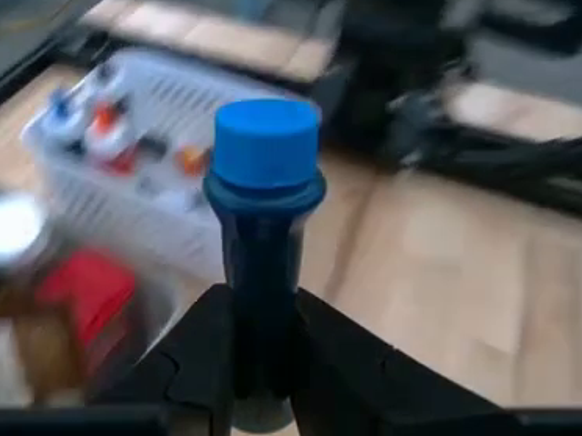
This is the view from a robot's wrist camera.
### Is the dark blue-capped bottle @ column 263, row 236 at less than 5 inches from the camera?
Yep.

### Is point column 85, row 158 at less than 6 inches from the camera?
Nope.

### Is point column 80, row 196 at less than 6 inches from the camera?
Nope.

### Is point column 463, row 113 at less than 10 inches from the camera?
Nope.

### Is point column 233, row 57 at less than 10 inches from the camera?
Nope.

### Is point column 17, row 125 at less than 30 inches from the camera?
Yep.

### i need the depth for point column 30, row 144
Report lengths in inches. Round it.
~14 inches.

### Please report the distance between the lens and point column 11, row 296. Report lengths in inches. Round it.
~9 inches.

